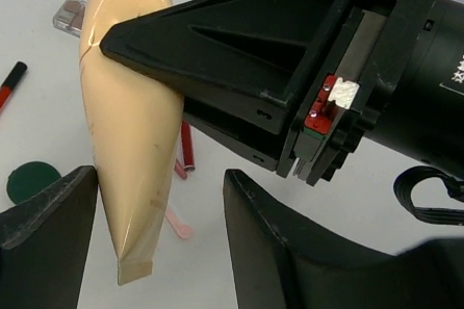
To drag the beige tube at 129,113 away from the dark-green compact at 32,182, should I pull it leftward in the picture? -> no
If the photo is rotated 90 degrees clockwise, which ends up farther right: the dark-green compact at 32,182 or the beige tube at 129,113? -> the beige tube
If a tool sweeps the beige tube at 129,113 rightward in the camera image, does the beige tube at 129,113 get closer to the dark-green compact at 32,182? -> no
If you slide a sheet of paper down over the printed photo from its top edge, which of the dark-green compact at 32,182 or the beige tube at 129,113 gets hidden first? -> the beige tube
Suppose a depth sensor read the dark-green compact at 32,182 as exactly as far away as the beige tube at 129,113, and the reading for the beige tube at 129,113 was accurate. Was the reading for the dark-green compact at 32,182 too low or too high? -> too low
